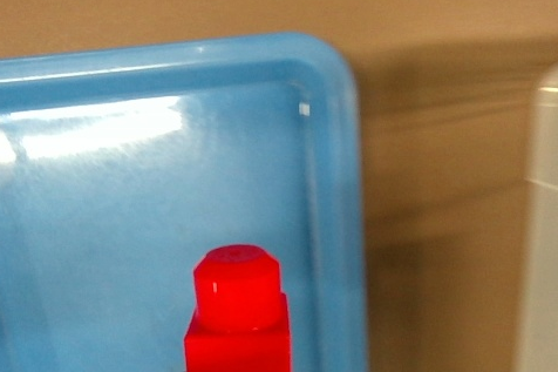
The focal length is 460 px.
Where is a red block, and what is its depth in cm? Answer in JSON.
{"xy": [237, 340], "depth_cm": 13.1}
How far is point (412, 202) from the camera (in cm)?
30.1
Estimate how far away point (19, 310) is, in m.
0.30
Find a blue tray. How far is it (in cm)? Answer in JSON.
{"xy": [65, 184], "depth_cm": 27.9}
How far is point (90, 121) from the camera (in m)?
0.27
